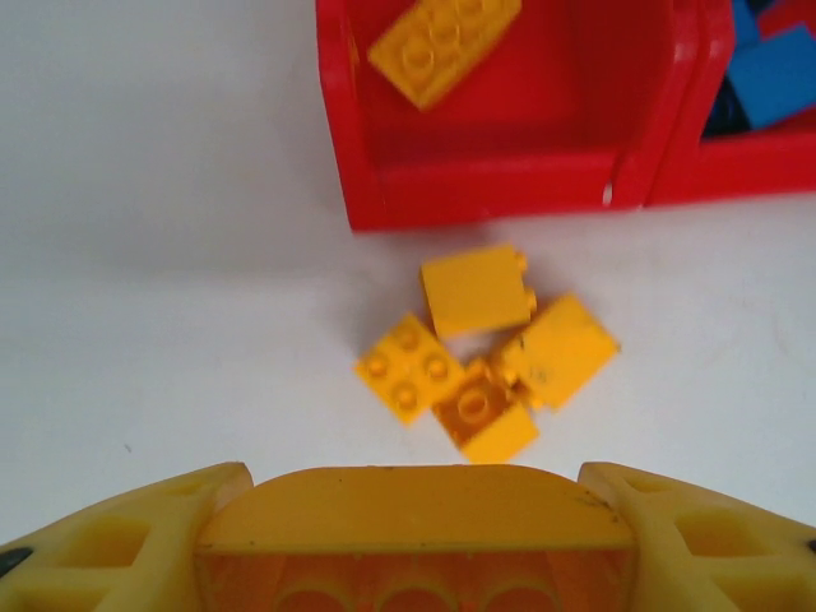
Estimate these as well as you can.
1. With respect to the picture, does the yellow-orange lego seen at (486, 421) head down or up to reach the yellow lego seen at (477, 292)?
up
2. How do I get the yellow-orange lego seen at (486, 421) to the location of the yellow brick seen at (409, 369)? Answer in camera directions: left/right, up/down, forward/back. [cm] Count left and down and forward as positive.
(3.1, -2.3, -1.1)
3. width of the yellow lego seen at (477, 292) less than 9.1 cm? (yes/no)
yes
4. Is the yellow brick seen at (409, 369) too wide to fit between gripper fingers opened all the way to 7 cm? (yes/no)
no
